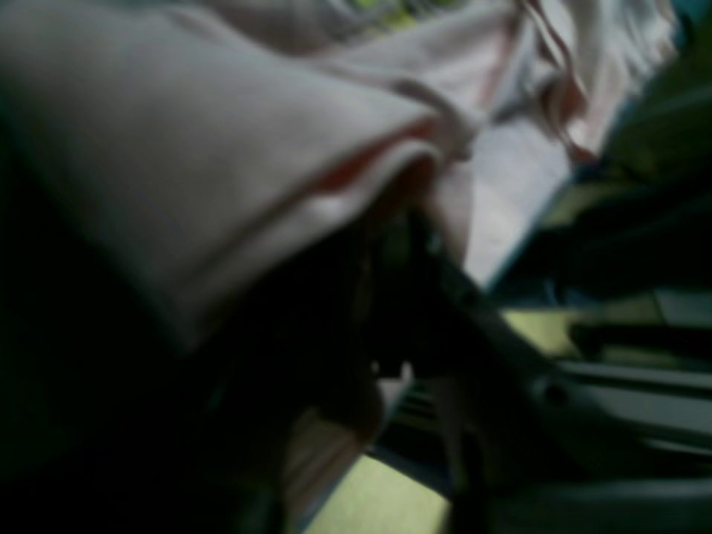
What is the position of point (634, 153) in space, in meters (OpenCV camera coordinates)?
(0.579, -0.237, 0.807)

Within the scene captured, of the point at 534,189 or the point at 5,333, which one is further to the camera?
the point at 534,189

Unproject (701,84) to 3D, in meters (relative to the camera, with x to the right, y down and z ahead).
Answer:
(0.623, -0.331, 0.691)

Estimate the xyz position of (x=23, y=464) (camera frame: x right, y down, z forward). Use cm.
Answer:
(-9.5, 5.7, 11.8)

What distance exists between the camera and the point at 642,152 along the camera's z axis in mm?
798

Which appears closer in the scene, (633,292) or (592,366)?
(592,366)

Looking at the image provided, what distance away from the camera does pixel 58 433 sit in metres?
0.123

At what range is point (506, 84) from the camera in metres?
0.252

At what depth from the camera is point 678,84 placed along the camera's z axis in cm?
71.8

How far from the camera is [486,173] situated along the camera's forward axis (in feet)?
0.821

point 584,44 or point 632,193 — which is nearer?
point 584,44

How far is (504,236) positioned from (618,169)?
0.788 metres

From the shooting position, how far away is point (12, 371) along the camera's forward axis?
0.120 m

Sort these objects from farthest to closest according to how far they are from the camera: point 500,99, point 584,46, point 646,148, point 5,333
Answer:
point 646,148 → point 584,46 → point 500,99 → point 5,333

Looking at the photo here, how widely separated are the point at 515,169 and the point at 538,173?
0.027m

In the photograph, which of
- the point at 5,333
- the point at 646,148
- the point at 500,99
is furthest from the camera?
the point at 646,148

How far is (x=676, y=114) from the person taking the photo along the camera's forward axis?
721 millimetres

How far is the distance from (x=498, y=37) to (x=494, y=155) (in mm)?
77

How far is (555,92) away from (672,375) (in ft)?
0.698

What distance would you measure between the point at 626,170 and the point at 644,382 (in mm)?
794

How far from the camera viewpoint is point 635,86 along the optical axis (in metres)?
0.393

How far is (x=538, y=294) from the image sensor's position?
1041mm

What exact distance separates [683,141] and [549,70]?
0.682 metres
